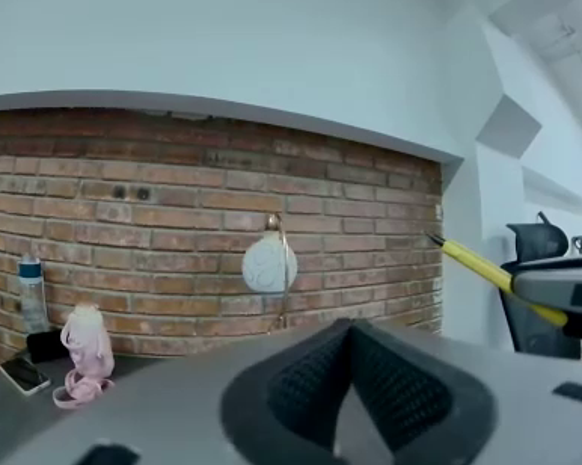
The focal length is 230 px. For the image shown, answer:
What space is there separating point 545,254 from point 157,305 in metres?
1.307

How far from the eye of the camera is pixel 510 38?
54.3 centimetres

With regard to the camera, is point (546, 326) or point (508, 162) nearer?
point (546, 326)

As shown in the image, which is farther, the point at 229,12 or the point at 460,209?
the point at 460,209

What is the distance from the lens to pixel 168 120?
61.2cm

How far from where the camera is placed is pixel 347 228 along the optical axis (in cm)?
72.5

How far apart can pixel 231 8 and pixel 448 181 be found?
3.280 ft

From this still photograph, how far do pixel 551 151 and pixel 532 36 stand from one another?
1.478 m

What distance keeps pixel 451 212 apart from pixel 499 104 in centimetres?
46.6

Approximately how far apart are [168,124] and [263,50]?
1.110 ft

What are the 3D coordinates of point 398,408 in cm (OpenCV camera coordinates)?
(3.5, 6.6, 6.7)

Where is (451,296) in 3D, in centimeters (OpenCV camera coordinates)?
(63.3, 28.3, 76.5)

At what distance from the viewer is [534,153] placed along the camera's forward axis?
80.7 cm

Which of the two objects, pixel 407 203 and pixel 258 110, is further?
pixel 407 203

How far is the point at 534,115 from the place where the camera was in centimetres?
52.7

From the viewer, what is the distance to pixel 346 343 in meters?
0.101

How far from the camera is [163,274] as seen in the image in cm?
61.4

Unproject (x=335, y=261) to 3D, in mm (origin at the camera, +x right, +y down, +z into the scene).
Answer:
(138, 95, 715)

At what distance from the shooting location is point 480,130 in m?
0.597

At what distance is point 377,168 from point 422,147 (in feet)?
0.587

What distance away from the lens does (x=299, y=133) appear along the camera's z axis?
0.691 metres
